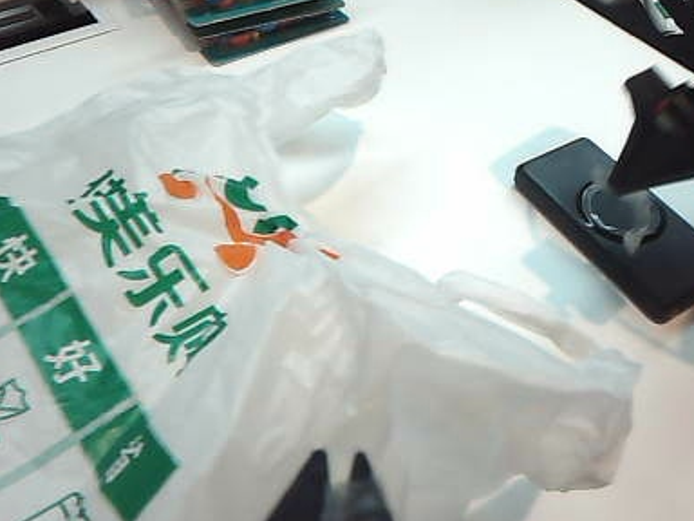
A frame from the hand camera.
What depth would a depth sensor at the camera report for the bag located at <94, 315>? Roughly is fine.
about 296 millimetres

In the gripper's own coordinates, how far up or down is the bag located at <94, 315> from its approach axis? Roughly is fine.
115 millimetres down

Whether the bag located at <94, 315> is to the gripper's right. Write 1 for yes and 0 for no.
0

